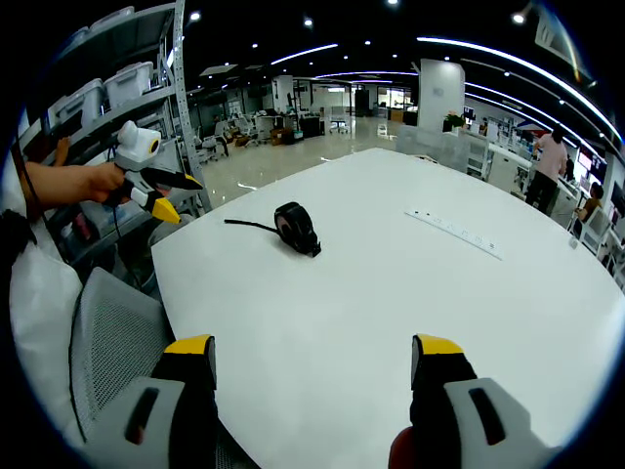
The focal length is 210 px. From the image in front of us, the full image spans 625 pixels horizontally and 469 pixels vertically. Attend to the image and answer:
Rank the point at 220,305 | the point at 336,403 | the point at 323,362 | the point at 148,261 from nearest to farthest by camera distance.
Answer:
the point at 336,403 → the point at 323,362 → the point at 220,305 → the point at 148,261

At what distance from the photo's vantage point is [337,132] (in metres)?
4.985

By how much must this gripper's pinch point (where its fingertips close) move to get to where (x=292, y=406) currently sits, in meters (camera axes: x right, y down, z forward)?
(-0.033, 0.139, 0.063)

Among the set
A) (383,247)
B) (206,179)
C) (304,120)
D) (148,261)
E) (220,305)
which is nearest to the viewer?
(220,305)

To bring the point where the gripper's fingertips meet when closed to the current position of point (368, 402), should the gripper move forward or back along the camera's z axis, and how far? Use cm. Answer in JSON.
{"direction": "forward", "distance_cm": 6.3}

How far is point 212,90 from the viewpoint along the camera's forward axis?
14.396 feet

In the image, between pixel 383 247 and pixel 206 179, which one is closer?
pixel 383 247

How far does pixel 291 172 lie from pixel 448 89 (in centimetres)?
487.0

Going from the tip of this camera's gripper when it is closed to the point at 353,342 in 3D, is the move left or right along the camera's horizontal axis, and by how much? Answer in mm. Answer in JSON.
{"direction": "right", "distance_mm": 47}

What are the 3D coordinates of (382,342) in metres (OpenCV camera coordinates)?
(0.092, 0.142, 0.252)

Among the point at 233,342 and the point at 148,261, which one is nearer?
the point at 233,342

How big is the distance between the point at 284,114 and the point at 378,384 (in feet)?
17.616

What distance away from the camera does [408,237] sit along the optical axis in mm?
427

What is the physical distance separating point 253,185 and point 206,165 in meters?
2.049

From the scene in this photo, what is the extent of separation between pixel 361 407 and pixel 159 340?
1.076ft

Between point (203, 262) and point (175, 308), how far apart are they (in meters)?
0.126

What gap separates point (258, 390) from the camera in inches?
8.09

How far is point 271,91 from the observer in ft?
16.520

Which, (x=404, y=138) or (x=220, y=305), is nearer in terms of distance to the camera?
(x=220, y=305)

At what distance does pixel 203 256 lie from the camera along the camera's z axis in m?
0.414

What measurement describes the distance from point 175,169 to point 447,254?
1.278 m

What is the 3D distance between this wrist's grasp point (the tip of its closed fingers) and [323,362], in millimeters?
148

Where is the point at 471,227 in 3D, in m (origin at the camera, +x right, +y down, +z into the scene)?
(0.423, -0.036, 0.448)

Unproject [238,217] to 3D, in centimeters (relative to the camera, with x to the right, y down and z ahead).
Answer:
(-21.1, -6.3, 53.3)

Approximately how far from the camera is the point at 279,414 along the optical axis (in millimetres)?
180

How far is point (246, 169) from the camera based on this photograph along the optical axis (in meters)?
3.241

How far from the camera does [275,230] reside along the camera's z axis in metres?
0.472
